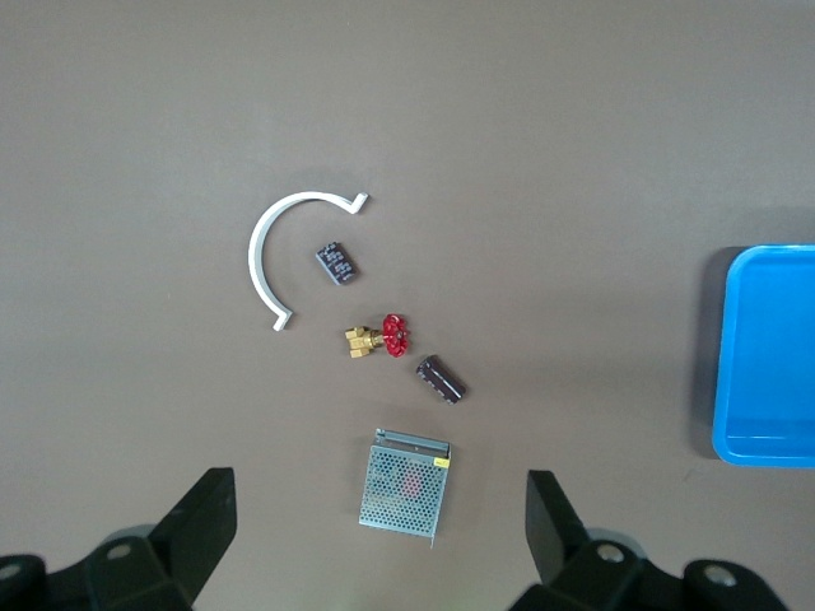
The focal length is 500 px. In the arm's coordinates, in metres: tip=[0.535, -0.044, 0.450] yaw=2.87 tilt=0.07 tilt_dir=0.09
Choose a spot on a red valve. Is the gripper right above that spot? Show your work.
Red valve: pixel (395, 327)
Spot straight below the gripper: (428, 318)
Gap right in the picture ~ -0.038 m
Gap up in the picture ~ -0.004 m
Picture right, in the arm's axes = (cos(yaw), sin(yaw)) = (cos(2.87), sin(2.87)) = (-0.963, 0.268)
Picture up, in the arm's axes = (-sin(yaw), cos(yaw)) = (-0.268, -0.963)
Move = gap right * picture right + gap up * picture up = -0.038 * (-0.963, 0.268) + (-0.004) * (-0.268, -0.963) = (0.038, -0.006) m
Target = tip + move = (0.535, -0.044) + (0.038, -0.006) = (0.573, -0.050) m
Distance to move = sqrt(0.038**2 + (-0.006)**2) = 0.038 m
Lined up (within 0.02 m)? 0.038 >= 0.02, so no
